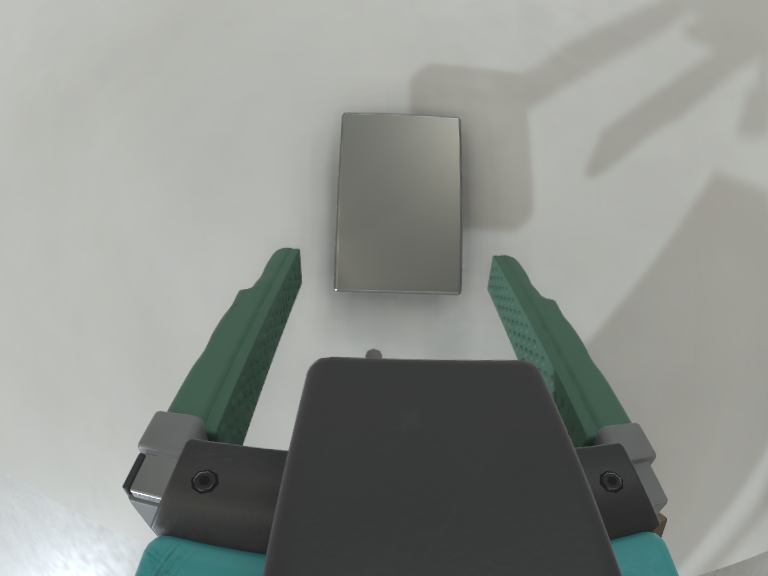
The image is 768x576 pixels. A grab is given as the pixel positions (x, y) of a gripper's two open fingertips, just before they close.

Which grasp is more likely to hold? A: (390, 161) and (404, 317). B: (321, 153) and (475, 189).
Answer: B

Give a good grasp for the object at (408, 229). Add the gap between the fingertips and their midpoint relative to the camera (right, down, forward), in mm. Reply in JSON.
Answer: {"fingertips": [[318, 205], [475, 209]], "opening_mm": 81, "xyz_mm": [7, -41, 200]}

